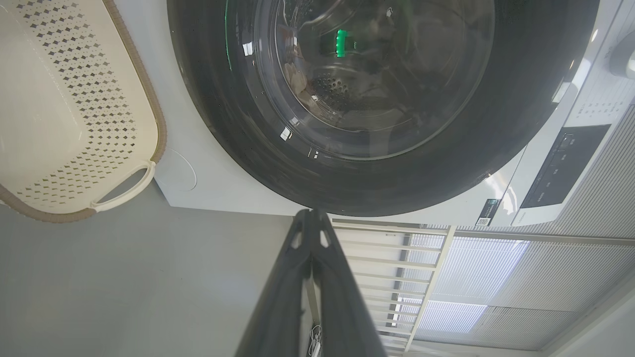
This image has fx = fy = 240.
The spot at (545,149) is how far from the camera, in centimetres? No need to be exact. 32 cm
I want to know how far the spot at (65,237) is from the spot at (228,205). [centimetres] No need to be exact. 26 cm
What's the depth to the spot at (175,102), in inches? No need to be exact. 15 in
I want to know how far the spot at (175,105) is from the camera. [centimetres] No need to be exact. 39 cm
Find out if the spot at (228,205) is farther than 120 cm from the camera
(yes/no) No
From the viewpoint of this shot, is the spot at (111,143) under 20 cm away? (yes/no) No
